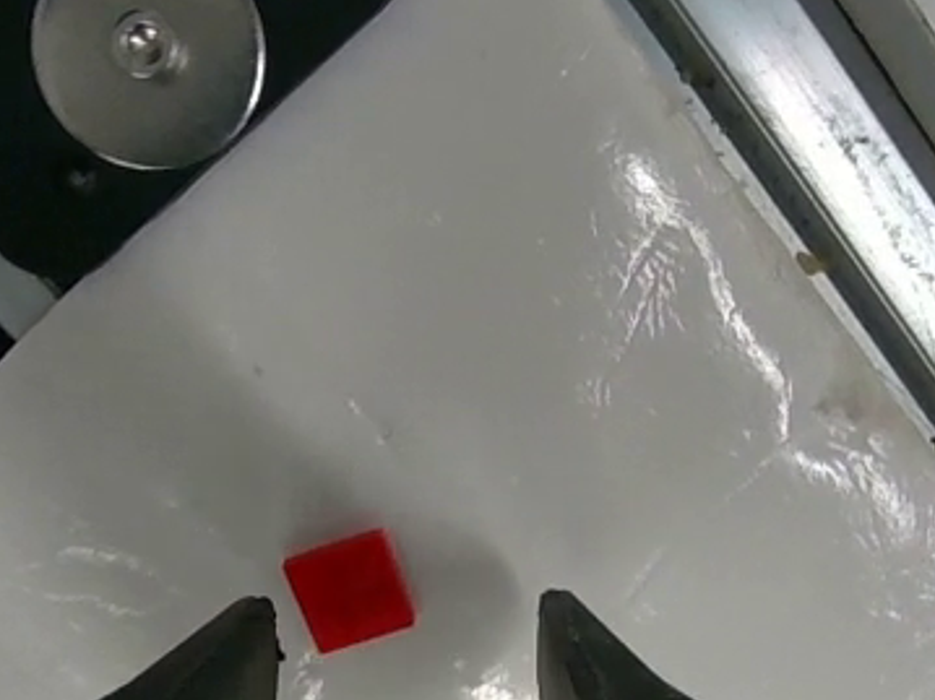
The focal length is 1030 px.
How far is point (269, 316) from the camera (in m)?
0.150
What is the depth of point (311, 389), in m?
0.153
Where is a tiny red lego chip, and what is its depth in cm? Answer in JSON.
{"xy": [347, 581], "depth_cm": 15.8}
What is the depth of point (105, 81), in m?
0.136
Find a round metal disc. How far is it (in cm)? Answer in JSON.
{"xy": [144, 22], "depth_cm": 13.3}
